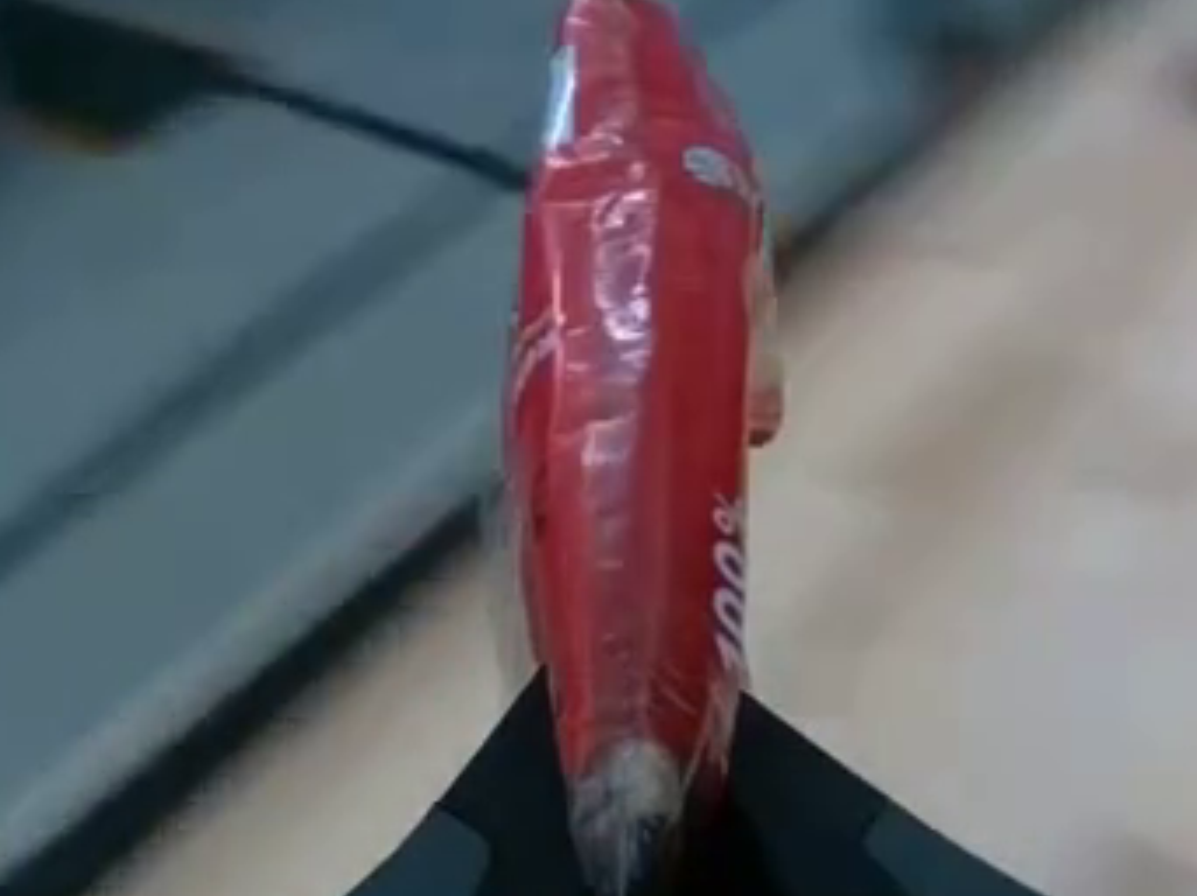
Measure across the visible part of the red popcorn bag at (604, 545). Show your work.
Actual size ≈ 1.7 cm
Edge pixels: (514, 537), (744, 558)
Size in the image = sqrt((744 - 514)^2 + (558 - 537)^2) = 231 px
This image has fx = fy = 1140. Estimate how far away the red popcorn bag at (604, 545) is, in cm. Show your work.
Depth = focal length * actual size / size in the image = 1140 * 1.7 / 231 = 8.4 cm
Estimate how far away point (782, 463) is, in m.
0.380
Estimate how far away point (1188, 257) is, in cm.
40.2
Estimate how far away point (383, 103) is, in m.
2.383
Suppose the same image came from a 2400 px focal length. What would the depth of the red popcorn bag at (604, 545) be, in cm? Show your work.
Depth = focal length * actual size / size in the image = 2400 * 1.7 / 231 = 17.7 cm
